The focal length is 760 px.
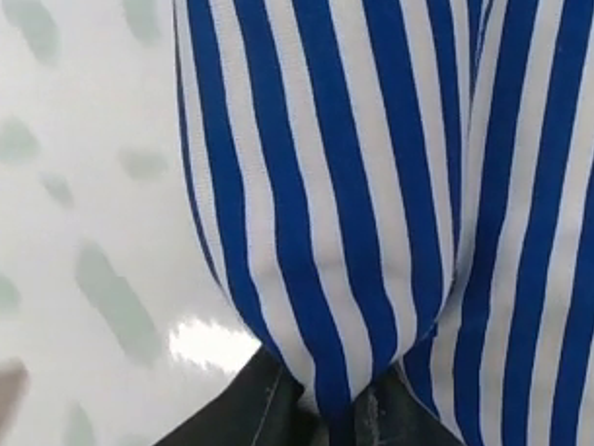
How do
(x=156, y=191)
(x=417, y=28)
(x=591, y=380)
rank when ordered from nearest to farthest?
1. (x=417, y=28)
2. (x=591, y=380)
3. (x=156, y=191)

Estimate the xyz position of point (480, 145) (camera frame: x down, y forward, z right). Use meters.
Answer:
(-0.015, 0.147, 0.036)

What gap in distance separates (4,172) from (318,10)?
0.337 feet

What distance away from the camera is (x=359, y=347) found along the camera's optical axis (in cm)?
12.7

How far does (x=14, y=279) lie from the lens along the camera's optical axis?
196mm

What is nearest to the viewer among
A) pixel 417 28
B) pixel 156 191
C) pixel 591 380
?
pixel 417 28

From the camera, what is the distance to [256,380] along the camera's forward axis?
114mm

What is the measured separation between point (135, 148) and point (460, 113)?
0.272ft

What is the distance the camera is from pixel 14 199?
0.19 m

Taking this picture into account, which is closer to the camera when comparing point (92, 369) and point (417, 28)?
point (417, 28)

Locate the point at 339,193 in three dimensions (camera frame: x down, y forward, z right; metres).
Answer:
(-0.005, 0.128, 0.007)

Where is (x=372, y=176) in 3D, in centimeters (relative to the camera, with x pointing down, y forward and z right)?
(-0.8, 12.8, 1.3)

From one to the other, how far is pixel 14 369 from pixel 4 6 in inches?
3.52

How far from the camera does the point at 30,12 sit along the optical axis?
18.6 centimetres

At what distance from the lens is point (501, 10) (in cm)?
14.1

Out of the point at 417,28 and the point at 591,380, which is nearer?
the point at 417,28

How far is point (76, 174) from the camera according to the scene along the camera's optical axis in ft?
0.61

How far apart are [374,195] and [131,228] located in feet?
0.25

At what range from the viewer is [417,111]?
128mm

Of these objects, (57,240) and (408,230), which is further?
(57,240)

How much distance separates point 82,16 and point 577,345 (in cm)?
13.3

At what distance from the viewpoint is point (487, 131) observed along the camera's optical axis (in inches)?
5.76

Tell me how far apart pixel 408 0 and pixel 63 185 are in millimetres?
101
